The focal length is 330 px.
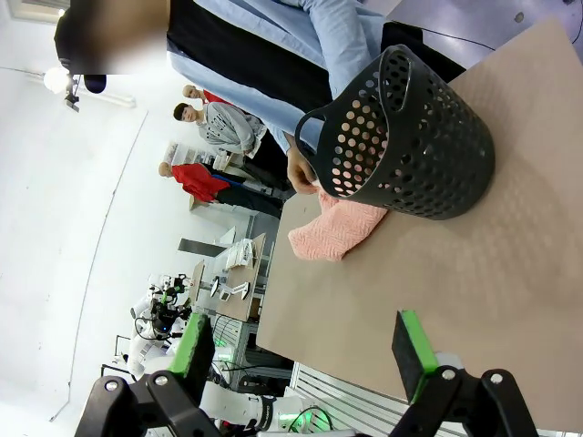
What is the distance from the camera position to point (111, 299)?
13.781ft

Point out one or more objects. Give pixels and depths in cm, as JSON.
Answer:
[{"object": "towel", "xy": [335, 231], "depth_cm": 74.8}, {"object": "basket", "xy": [414, 150], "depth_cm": 36.5}]

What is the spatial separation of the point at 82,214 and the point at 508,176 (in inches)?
201.91

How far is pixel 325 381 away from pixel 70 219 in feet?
15.298

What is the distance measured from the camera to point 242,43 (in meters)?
0.676

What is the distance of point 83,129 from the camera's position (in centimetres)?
435.8

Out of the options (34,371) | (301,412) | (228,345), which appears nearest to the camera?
(301,412)

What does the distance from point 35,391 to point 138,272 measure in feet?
8.572

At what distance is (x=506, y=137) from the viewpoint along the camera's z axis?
0.419m

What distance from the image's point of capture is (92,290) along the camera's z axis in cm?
409.6

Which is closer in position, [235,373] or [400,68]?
[400,68]

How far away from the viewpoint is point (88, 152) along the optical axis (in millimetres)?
4361

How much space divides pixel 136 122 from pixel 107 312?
2999mm

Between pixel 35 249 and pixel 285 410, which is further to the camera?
pixel 35 249

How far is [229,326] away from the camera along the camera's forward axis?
7.767ft

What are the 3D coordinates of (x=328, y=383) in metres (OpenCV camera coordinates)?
(0.108, 0.494, 0.941)

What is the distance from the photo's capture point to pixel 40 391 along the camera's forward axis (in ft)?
11.118

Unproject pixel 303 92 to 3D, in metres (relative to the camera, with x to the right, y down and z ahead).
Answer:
(0.025, -0.321, 0.759)
